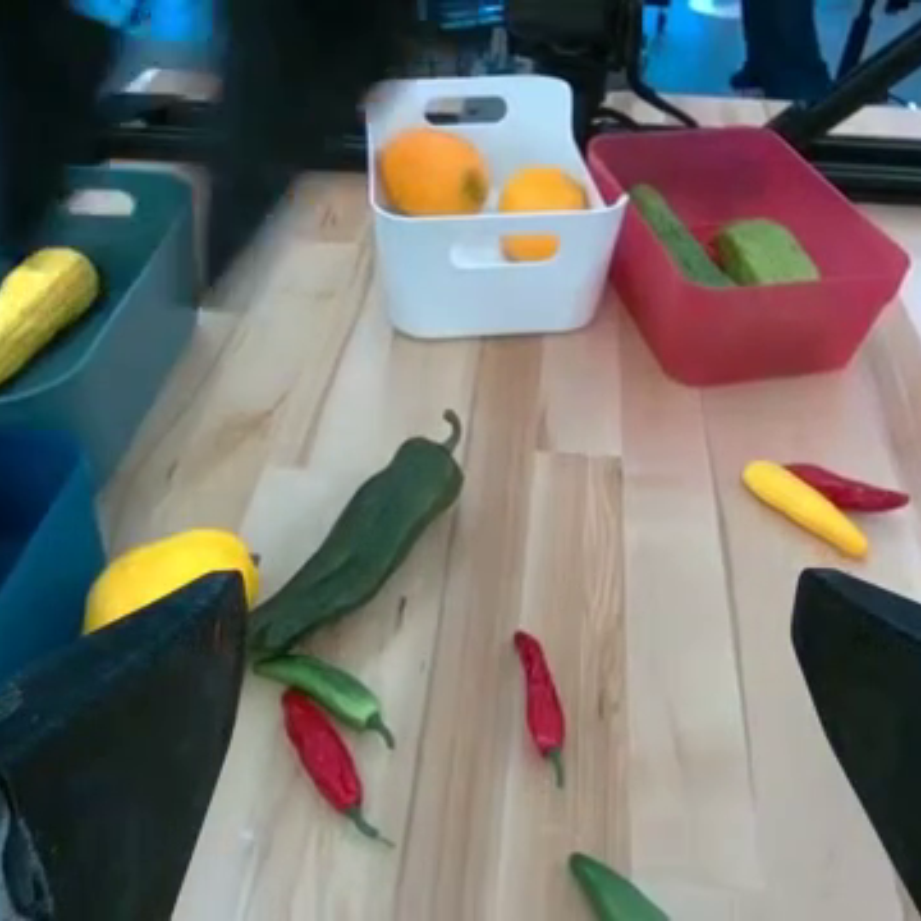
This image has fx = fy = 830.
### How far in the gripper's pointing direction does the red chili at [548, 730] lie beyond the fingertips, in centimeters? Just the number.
15.4

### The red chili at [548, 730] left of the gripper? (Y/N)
N

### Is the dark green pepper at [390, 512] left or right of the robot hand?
left

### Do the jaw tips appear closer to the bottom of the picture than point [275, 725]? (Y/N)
N

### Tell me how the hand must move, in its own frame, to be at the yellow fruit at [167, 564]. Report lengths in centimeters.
left: 11.6; down: 8.4; forward: 18.4

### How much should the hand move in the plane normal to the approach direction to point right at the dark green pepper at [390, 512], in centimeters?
left: 3.5; down: 8.2

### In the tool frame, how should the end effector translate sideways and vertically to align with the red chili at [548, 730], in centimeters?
right: 2.7; down: 13.6

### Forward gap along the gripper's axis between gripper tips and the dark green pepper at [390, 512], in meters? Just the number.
0.228

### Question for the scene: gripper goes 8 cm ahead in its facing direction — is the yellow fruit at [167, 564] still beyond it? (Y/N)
Y

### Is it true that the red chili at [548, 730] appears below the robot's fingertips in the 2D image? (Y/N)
Y

